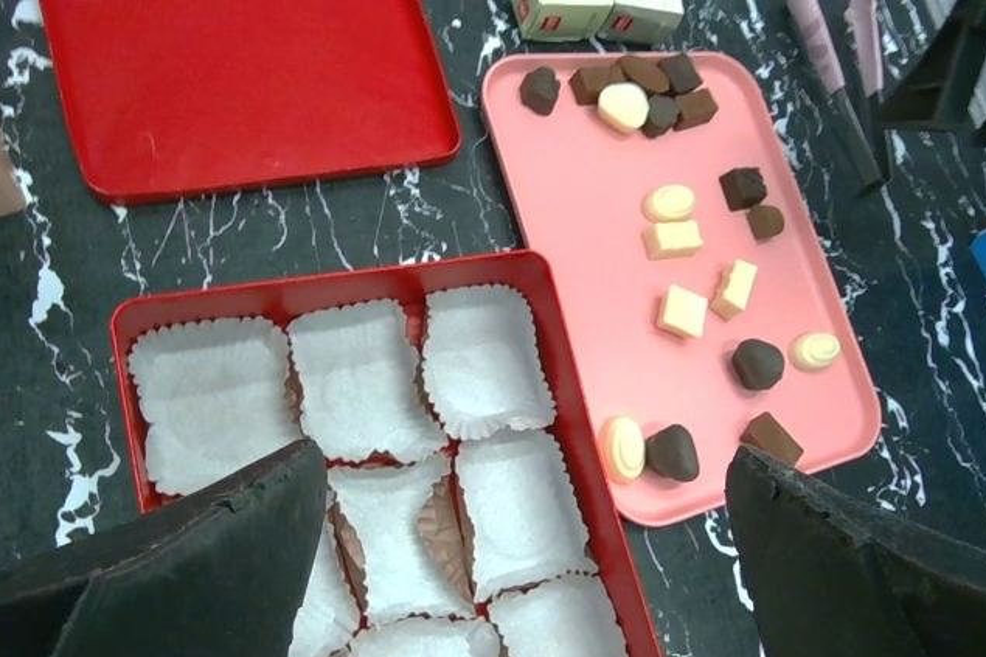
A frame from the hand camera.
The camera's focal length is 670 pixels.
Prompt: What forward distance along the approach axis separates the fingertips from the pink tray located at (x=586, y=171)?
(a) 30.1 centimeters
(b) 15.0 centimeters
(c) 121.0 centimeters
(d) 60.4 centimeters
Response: a

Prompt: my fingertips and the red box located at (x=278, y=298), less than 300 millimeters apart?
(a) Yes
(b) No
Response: a

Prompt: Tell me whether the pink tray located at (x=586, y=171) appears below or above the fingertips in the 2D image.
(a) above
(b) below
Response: a

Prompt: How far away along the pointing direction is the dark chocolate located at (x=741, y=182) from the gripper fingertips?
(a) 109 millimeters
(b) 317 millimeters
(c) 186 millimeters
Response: b

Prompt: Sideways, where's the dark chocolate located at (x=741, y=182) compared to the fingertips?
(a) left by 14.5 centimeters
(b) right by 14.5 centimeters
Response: b

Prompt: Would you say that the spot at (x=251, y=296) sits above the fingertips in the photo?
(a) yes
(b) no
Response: a

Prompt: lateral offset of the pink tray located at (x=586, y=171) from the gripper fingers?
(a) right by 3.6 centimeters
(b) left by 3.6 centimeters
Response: a

